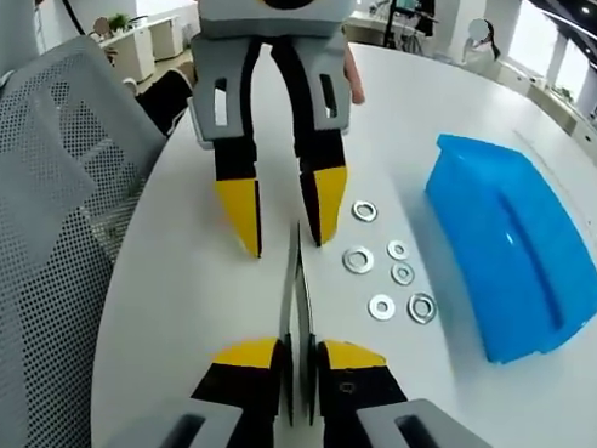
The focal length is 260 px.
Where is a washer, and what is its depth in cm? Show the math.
Pixel: (363, 267)
Endpoints: (342, 260), (373, 260)
Span in the image = 373 - 342 = 31 px
True span: about 2.0 cm
Depth = focal length * true span / span in the image = 260 * 2.0 / 31 = 16.8 cm
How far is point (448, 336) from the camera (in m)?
0.127
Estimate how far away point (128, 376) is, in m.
0.099
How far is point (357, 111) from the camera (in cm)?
29.0
